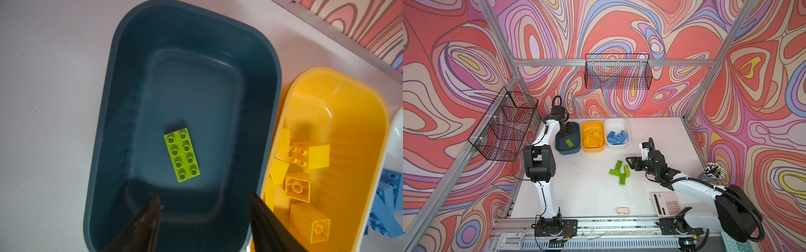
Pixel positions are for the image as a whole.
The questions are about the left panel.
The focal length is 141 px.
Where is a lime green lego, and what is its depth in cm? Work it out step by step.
Location: (182, 154)
Edge pixels: (175, 131), (189, 178)
Span in the image = sqrt((189 - 175)**2 + (178 - 131)**2) = 49 px
Physical span ~ 6.3 cm
Distance = focal length * physical span / span in the image = 141 * 6.3 / 49 = 18.1 cm
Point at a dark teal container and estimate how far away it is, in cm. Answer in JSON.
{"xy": [113, 108], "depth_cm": 13.1}
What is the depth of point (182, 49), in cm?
18.3
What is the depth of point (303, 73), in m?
0.156
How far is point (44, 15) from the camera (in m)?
0.163
